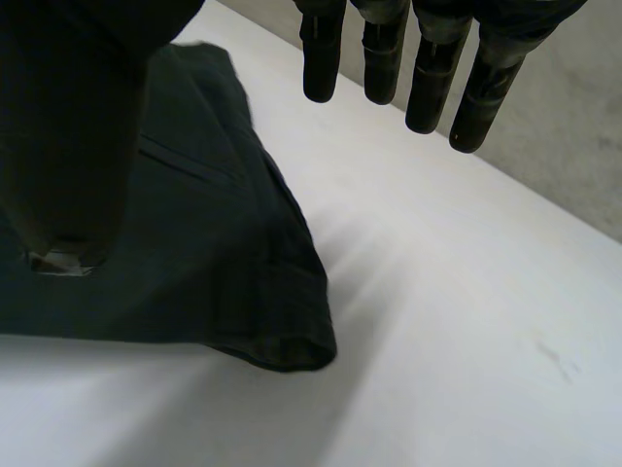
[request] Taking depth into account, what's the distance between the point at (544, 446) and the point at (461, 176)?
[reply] 36 centimeters
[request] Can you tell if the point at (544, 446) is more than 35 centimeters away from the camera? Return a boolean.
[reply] False
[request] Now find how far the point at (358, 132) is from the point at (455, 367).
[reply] 32 centimeters
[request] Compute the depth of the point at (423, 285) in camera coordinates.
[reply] 29 centimeters
